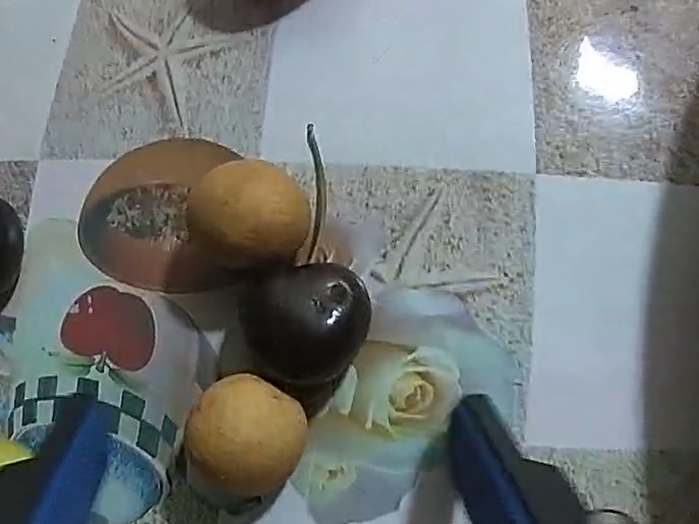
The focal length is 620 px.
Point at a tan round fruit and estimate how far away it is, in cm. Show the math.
Pixel: (245, 431)
Edge pixels: (194, 407), (294, 468)
Size in pixels = √((294 − 194)² + (468 − 407)²) = 117 px
Actual size ≈ 2.3 cm
Distance = focal length × actual size / size in pixels = 620 × 2.3 / 117 = 12.2 cm
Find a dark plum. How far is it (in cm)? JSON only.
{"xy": [305, 323], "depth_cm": 12.2}
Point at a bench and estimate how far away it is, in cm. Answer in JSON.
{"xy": [377, 73], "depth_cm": 15.1}
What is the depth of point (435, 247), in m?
0.138
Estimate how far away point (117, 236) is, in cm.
15.9
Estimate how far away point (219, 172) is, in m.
0.133
